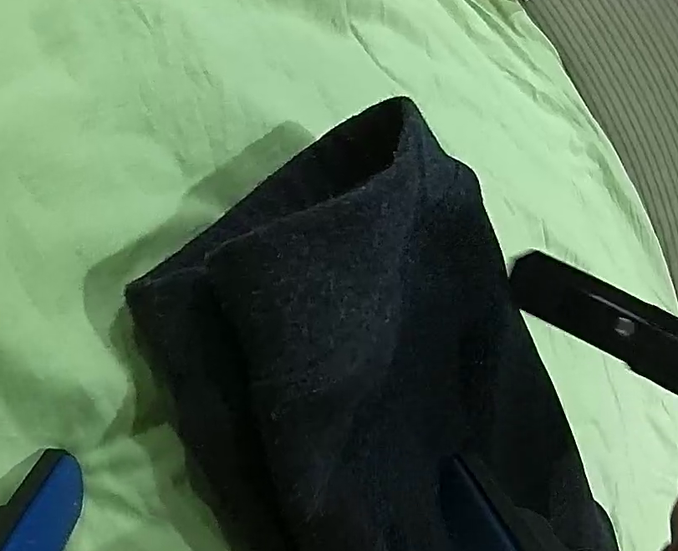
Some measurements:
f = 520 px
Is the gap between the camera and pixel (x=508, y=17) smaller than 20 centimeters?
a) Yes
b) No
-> b)
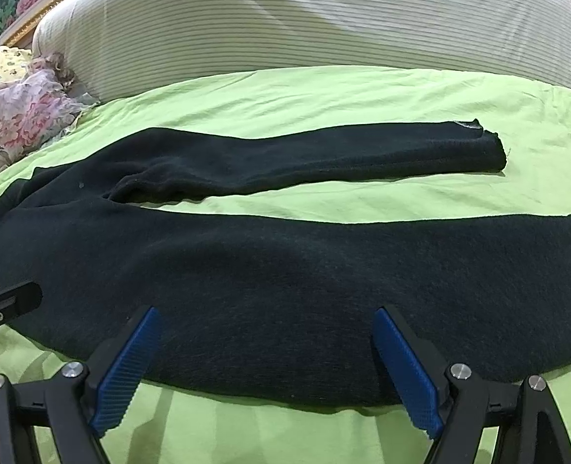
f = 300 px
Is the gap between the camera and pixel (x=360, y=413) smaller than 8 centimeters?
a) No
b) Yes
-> a)
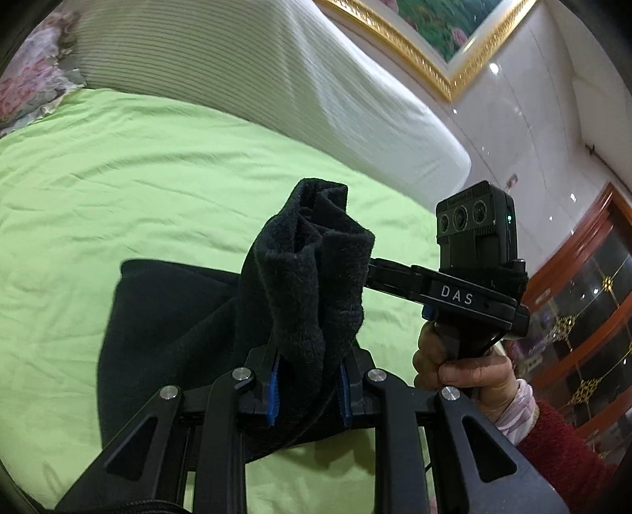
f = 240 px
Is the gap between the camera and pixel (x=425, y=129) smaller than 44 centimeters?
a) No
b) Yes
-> a)
